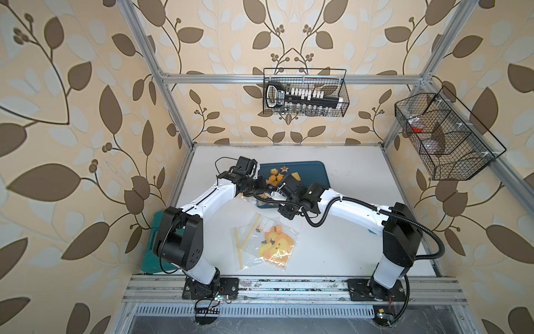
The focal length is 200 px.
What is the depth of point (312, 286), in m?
0.762
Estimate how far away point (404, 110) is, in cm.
86.3
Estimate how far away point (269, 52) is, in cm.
86.5
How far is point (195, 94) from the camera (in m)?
1.017
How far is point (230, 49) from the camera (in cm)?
85.8
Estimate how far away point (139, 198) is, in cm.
83.2
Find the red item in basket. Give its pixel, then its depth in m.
(413, 129), 0.824 m
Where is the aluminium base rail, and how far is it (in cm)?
(140, 290), 76.5 cm
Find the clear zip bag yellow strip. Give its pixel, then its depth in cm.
(248, 237), 88.5 cm
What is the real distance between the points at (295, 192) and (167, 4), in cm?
81.5
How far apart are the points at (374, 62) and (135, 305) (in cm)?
133.2
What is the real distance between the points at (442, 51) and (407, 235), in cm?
79.9
